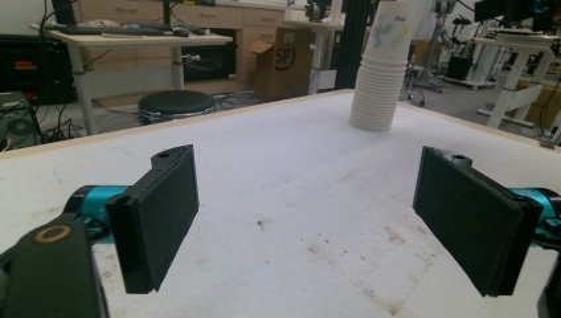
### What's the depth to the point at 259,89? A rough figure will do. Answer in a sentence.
The camera is 2.8 m from the point at 259,89.

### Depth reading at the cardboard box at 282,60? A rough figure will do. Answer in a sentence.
I'd estimate 2.6 m.

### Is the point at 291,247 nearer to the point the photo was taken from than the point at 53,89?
yes

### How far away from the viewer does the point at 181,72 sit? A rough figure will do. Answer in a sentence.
It's about 1.9 m away.

